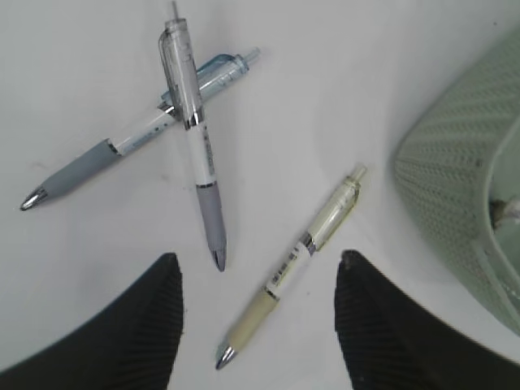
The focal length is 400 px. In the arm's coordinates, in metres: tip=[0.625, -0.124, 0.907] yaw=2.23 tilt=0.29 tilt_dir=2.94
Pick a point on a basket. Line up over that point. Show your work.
Basket: pixel (463, 196)
Where the gripper would land: (212, 182)
Gap right in the picture ≈ 0.101 m
Gap up in the picture ≈ 0.005 m (as if seen from straight overhead; perspective puts the point's pixel below the landing spot)
Picture right, in the arm's axes = (cos(yaw), sin(yaw)) = (cos(2.23), sin(2.23)) = (-0.612, 0.790)
Picture up, in the arm's axes = (-sin(yaw), cos(yaw)) = (-0.790, -0.612)
Move = gap right * picture right + gap up * picture up = 0.101 * (-0.612, 0.790) + 0.005 * (-0.790, -0.612) = (-0.066, 0.077) m
Goal = tip + move = (0.625, -0.124) + (-0.066, 0.077) = (0.559, -0.047) m
Distance to move = sqrt((-0.066)^2 + 0.077^2) = 0.101 m
Lined up before the move (within 0.02 m)? 0.101 >= 0.02, so no
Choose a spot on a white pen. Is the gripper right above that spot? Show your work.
White pen: pixel (193, 138)
Where the gripper would land: (212, 182)
Gap right in the picture ≈ -0.009 m
Gap up in the picture ≈ 0.025 m
Picture right, in the arm's axes = (cos(yaw), sin(yaw)) = (cos(2.23), sin(2.23)) = (-0.612, 0.790)
Picture up, in the arm's axes = (-sin(yaw), cos(yaw)) = (-0.790, -0.612)
Move = gap right * picture right + gap up * picture up = -0.009 * (-0.612, 0.790) + 0.025 * (-0.790, -0.612) = (-0.014, -0.022) m
Goal = tip + move = (0.625, -0.124) + (-0.014, -0.022) = (0.611, -0.146) m
Distance to move = sqrt((-0.014)^2 + (-0.022)^2) = 0.026 m
Lined up (within 0.02 m)? 0.026 >= 0.02, so no
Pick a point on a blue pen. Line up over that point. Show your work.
Blue pen: pixel (134, 134)
Where the gripper would land: (212, 182)
Gap right in the picture ≈ -0.039 m
Gap up in the picture ≈ 0.026 m
Picture right, in the arm's axes = (cos(yaw), sin(yaw)) = (cos(2.23), sin(2.23)) = (-0.612, 0.790)
Picture up, in the arm's axes = (-sin(yaw), cos(yaw)) = (-0.790, -0.612)
Move = gap right * picture right + gap up * picture up = -0.039 * (-0.612, 0.790) + 0.026 * (-0.790, -0.612) = (0.003, -0.047) m
Goal = tip + move = (0.625, -0.124) + (0.003, -0.047) = (0.628, -0.171) m
Distance to move = sqrt(0.003^2 + (-0.047)^2) = 0.047 m
Lined up before the move (within 0.02 m)? 0.047 >= 0.02, so no
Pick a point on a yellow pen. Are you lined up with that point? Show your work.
Yellow pen: pixel (296, 260)
Where the gripper would land: (212, 182)
Gap right in the picture ≈ 0.050 m
Gap up in the picture ≈ -0.051 m
Picture right, in the arm's axes = (cos(yaw), sin(yaw)) = (cos(2.23), sin(2.23)) = (-0.612, 0.790)
Picture up, in the arm's axes = (-sin(yaw), cos(yaw)) = (-0.790, -0.612)
Move = gap right * picture right + gap up * picture up = 0.050 * (-0.612, 0.790) + (-0.051) * (-0.790, -0.612) = (0.010, 0.071) m
Goal = tip + move = (0.625, -0.124) + (0.010, 0.071) = (0.635, -0.053) m
Distance to move = sqrt(0.010^2 + 0.071^2) = 0.072 m
Lined up (within 0.02 m)? 0.072 >= 0.02, so no
